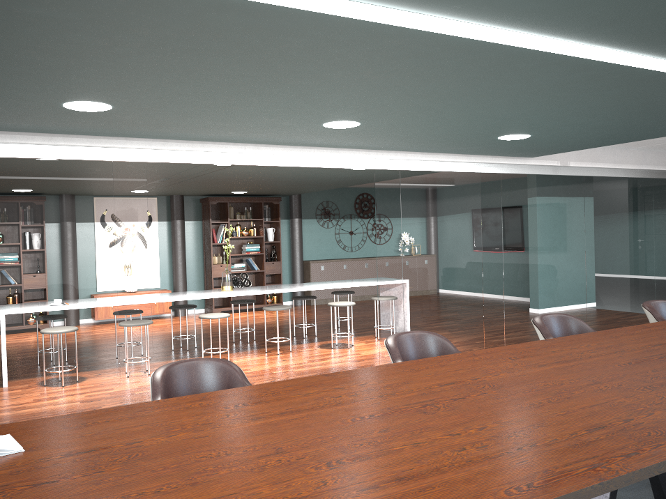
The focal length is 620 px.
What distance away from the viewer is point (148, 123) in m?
3.86

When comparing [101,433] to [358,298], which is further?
[358,298]

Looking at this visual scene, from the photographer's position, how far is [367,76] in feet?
9.40

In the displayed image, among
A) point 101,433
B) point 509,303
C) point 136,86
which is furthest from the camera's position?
point 509,303

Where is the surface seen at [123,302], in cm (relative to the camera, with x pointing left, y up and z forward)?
(153, -39, 450)

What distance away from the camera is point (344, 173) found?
24.4 feet

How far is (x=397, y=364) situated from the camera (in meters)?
2.79

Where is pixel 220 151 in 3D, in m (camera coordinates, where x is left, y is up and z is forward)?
(0.87, 0.76, 4.78)

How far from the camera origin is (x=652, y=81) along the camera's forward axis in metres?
3.13

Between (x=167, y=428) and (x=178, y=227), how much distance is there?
8676 millimetres

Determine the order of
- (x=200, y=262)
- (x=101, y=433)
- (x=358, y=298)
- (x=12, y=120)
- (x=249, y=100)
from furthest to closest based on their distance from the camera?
(x=358, y=298), (x=200, y=262), (x=12, y=120), (x=249, y=100), (x=101, y=433)

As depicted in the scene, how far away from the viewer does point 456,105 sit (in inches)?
142

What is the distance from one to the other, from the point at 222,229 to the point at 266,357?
4.35 meters

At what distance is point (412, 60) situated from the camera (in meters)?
2.63

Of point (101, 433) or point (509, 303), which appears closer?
point (101, 433)

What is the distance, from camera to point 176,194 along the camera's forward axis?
10248 mm

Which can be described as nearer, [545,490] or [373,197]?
[545,490]

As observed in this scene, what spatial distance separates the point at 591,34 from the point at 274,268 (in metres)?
8.89

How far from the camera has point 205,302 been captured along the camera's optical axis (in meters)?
10.7

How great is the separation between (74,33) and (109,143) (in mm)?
2286

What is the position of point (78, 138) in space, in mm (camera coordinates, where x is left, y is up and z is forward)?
(1749, 764, 4242)

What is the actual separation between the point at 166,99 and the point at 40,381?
2.27 metres

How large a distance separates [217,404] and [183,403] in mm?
127
